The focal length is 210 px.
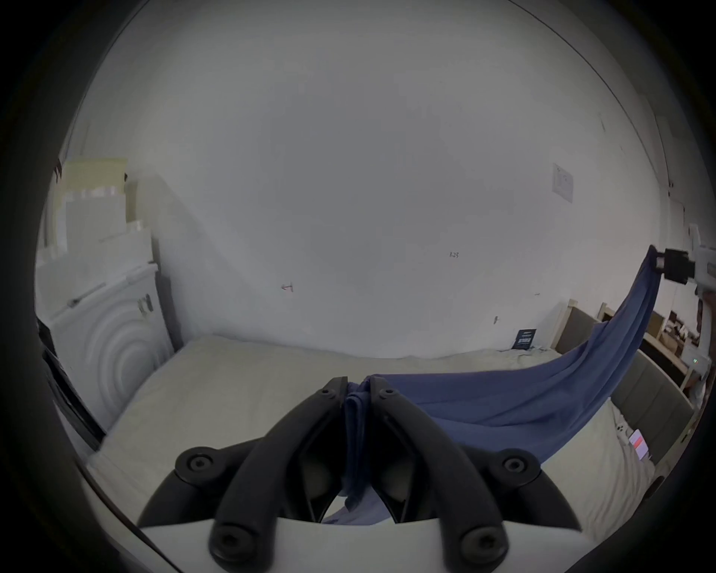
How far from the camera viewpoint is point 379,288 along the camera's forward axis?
822 mm

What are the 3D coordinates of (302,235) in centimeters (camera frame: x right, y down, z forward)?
(-20.6, -18.7, 74.3)

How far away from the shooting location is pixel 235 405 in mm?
503

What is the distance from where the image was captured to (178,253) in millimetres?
718

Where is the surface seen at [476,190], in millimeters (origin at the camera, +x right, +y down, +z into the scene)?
(475, -388, 711)

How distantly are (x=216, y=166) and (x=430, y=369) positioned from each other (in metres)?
1.208

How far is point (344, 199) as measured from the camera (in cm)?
70.9

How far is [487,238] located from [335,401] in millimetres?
929

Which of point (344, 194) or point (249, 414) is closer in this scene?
point (249, 414)

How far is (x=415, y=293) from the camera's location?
0.838m

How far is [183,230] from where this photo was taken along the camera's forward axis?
69.0 cm

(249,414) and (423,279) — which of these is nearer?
(249,414)

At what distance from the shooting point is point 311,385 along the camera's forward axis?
659 millimetres

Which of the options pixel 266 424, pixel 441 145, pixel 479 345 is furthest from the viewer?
pixel 479 345

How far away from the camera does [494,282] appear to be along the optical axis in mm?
848

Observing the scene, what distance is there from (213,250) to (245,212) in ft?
0.719

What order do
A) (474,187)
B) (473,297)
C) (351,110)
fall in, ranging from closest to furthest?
1. (351,110)
2. (474,187)
3. (473,297)

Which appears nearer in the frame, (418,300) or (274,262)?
(274,262)

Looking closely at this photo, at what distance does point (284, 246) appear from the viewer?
751 millimetres

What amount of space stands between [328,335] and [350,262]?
0.328 m

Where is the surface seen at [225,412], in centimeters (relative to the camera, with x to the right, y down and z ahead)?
(-38.8, 36.7, 46.6)

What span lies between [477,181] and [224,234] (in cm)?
103.2

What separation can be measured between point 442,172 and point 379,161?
24.4cm
